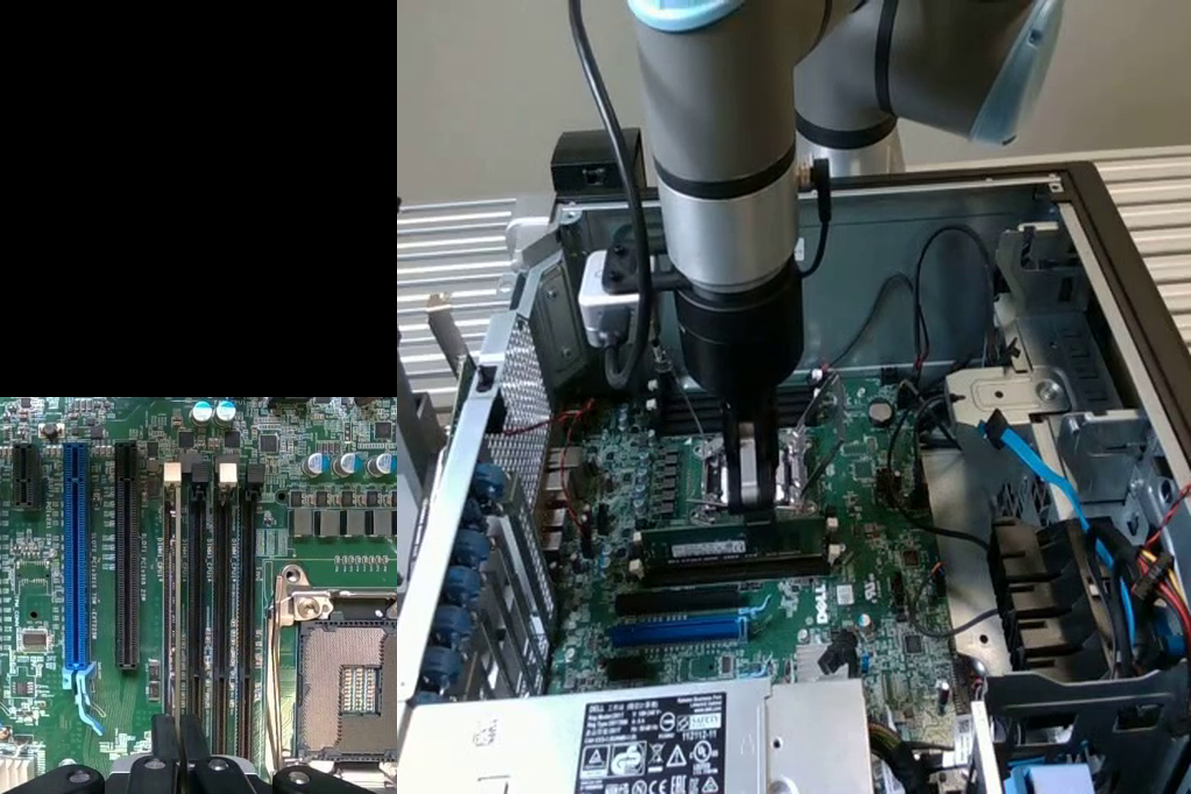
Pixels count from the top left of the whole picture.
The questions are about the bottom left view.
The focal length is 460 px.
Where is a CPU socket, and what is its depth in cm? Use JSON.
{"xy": [362, 682], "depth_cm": 18.8}
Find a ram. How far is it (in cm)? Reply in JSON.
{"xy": [172, 600], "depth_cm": 19.1}
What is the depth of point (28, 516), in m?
0.192
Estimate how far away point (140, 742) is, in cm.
19.4
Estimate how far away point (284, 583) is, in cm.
18.8
